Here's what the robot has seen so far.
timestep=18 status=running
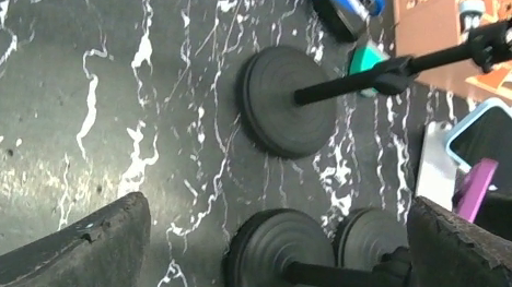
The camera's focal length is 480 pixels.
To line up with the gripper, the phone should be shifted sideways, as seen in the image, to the left.
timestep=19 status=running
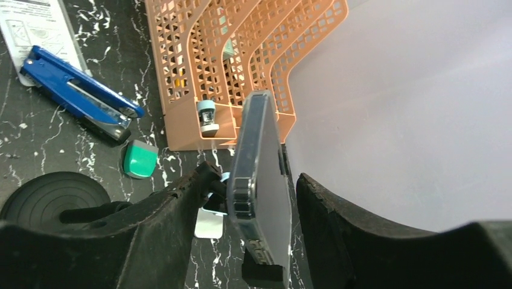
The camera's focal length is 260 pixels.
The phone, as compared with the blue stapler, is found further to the right in the image.
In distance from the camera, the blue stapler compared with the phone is farther.
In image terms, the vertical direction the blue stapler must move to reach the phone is down.
